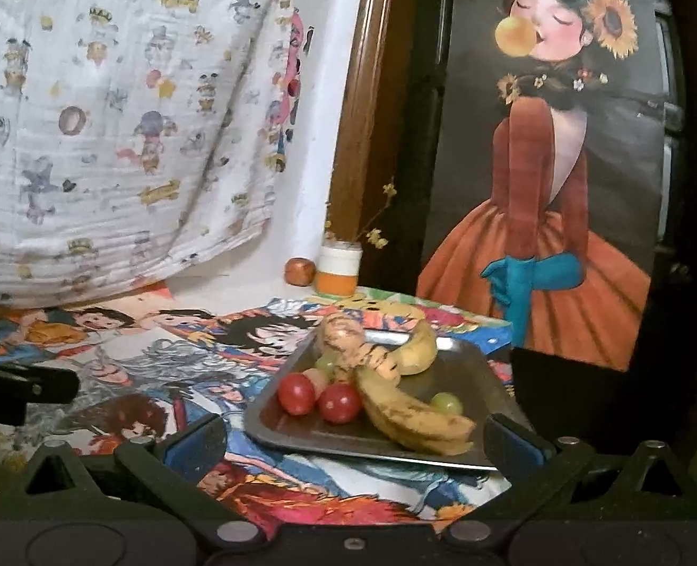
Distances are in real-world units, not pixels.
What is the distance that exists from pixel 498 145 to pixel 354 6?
1.662 ft

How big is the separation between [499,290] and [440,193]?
11.47 inches

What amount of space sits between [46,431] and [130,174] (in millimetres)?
373

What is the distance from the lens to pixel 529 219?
2.956 feet

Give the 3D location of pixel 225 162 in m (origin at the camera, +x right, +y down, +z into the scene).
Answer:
(-0.209, -0.209, 0.632)

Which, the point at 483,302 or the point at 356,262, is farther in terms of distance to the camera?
the point at 483,302

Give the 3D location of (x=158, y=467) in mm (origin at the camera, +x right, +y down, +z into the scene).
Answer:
(-40, 38, 70)

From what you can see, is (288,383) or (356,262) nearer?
(288,383)

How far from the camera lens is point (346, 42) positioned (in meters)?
0.831

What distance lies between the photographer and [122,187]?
44.0 cm

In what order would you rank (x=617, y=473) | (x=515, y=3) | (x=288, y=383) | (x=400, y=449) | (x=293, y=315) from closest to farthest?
1. (x=617, y=473)
2. (x=400, y=449)
3. (x=288, y=383)
4. (x=293, y=315)
5. (x=515, y=3)

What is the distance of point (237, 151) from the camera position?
64.6 cm

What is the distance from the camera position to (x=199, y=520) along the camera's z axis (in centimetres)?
5.3

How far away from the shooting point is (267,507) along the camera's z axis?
0.565 feet

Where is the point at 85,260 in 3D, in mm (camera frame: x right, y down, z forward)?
(-321, -35, 409)

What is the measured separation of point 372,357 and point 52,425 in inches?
9.17

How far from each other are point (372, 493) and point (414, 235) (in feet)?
2.886

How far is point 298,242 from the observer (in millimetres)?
913

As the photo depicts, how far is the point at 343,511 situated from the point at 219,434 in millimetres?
102

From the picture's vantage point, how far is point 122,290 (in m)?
0.481

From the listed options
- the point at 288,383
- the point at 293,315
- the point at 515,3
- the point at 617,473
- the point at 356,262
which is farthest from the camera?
the point at 515,3

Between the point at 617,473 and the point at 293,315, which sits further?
the point at 293,315

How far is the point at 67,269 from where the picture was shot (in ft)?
1.259
